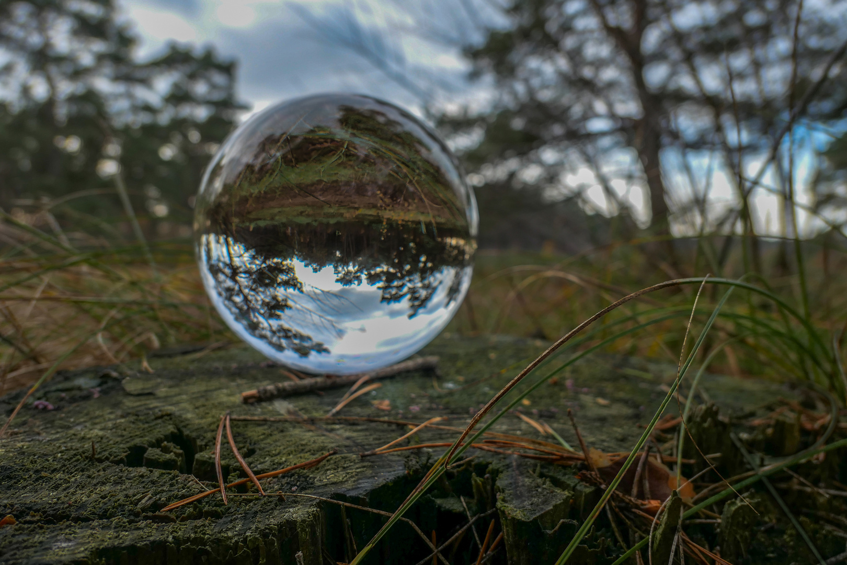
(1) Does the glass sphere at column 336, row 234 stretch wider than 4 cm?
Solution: Yes
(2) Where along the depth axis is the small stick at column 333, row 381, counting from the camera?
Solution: The distance between the lens and the small stick at column 333, row 381 is 17.2 cm.
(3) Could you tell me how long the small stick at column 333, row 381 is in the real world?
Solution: Lengthwise, the small stick at column 333, row 381 comes in at around 6.1 cm.
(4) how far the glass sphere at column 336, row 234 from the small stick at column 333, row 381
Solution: Taking depth into account, the glass sphere at column 336, row 234 and the small stick at column 333, row 381 are 5.7 cm apart.
